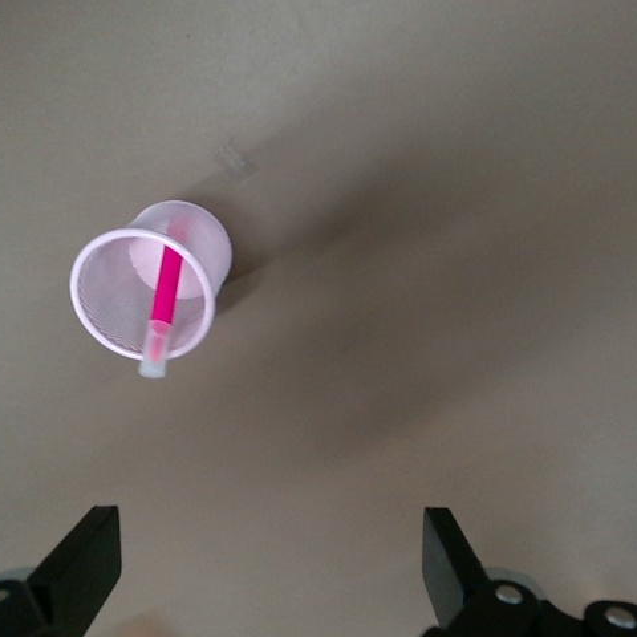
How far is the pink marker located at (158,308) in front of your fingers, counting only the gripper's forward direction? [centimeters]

17.7

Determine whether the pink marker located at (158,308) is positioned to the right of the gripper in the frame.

no

